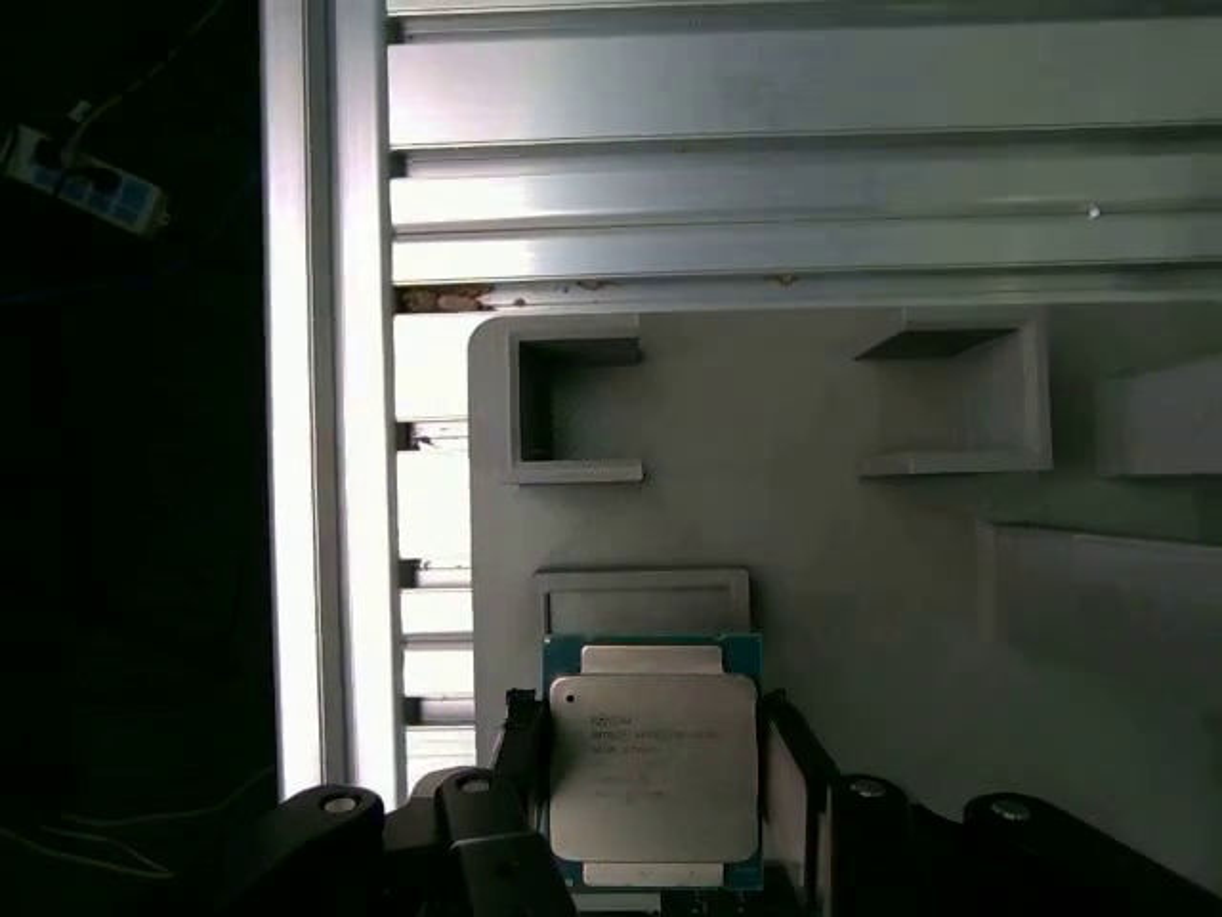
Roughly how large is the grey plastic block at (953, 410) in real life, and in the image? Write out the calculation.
Real size ≈ 3.8 cm
Opposite edges: (950, 309), (956, 473)
Size in pixels = sqrt((956 - 950)^2 + (473 - 309)^2) = 164 px
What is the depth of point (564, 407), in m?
0.212
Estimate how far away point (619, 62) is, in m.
0.219
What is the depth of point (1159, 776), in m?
0.208
